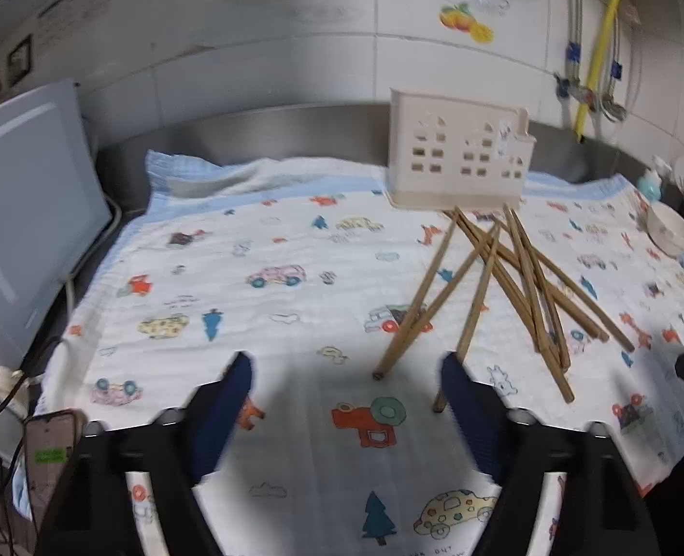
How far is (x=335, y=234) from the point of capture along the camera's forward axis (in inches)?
12.25

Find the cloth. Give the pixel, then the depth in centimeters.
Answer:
(272, 332), 21.7 centimeters

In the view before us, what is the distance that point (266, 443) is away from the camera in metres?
0.15

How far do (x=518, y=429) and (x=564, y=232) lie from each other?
38.8 cm

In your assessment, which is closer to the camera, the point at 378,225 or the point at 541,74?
the point at 378,225

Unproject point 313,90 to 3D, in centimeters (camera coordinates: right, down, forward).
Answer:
(-4.2, -27.0, 36.8)

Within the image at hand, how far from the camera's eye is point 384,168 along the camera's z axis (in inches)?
16.76

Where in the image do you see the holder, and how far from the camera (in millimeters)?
(460,154), 305 millimeters

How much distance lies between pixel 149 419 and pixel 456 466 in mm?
199

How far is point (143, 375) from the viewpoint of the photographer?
0.18m

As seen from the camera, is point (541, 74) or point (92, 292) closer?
point (92, 292)

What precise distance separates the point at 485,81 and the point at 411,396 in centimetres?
48.9

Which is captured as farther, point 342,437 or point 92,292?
point 92,292

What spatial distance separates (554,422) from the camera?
149 millimetres

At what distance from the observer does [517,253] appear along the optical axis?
0.925ft

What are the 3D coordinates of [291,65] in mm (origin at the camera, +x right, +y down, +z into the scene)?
(-73, -298, 339)

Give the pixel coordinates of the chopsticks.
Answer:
(518, 297)

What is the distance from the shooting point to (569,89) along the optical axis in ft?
1.15

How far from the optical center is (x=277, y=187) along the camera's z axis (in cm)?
39.8

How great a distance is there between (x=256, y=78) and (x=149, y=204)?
0.843ft

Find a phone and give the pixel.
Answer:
[49,454]
